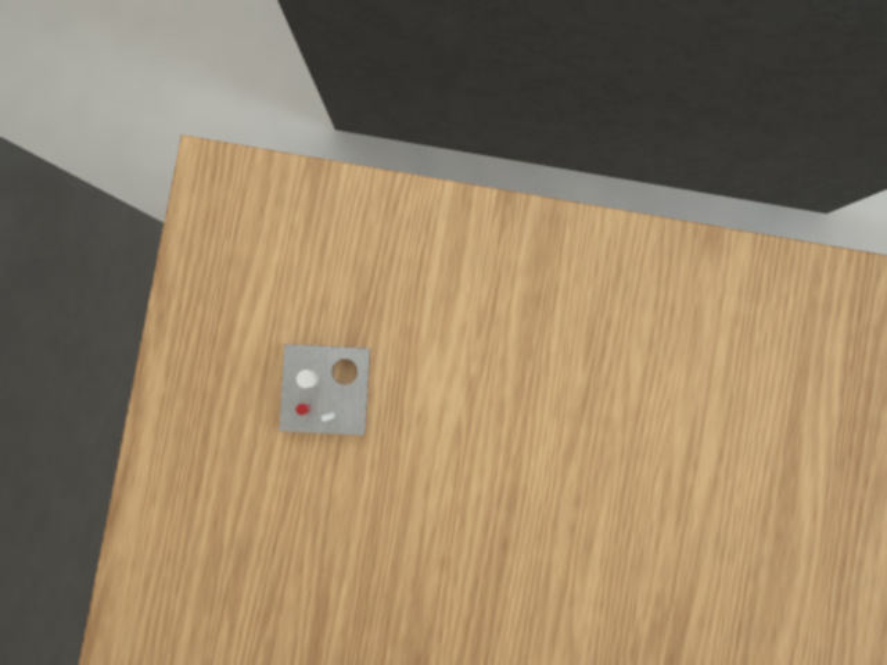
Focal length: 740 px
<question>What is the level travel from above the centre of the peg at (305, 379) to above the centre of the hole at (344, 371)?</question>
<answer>approx. 0.04 m</answer>
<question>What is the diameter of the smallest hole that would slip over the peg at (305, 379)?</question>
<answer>approx. 0.02 m</answer>
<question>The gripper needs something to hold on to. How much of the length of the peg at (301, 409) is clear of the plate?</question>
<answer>approx. 0.02 m</answer>
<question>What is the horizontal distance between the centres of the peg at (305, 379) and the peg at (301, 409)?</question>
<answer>approx. 0.03 m</answer>
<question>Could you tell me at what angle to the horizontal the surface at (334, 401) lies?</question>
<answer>approx. 0°</answer>
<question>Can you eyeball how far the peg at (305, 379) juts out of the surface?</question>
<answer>approx. 0.02 m</answer>
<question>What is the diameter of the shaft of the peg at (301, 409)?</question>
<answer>approx. 0.01 m</answer>
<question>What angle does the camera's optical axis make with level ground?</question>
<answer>approx. 87°</answer>
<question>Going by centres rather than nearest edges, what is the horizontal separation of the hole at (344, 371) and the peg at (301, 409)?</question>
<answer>approx. 0.05 m</answer>
